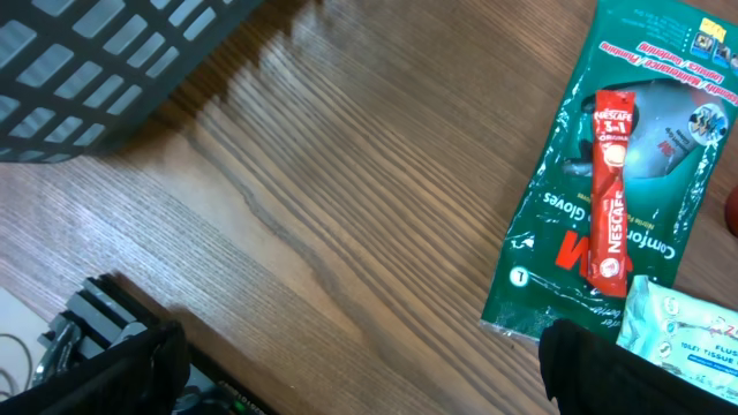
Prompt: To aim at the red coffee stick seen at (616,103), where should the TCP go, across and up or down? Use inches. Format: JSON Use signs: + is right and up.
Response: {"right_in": 7, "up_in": 1}

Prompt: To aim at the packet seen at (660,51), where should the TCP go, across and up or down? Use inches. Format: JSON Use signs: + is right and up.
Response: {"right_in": 9, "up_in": 2}

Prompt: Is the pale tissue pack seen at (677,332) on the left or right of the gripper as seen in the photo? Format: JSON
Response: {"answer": "right"}

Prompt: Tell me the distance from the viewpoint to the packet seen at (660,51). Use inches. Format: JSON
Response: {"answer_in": 11}

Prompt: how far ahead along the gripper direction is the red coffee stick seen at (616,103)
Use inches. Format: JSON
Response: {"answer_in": 9}

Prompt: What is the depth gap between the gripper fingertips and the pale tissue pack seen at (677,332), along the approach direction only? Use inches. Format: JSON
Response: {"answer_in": 5}

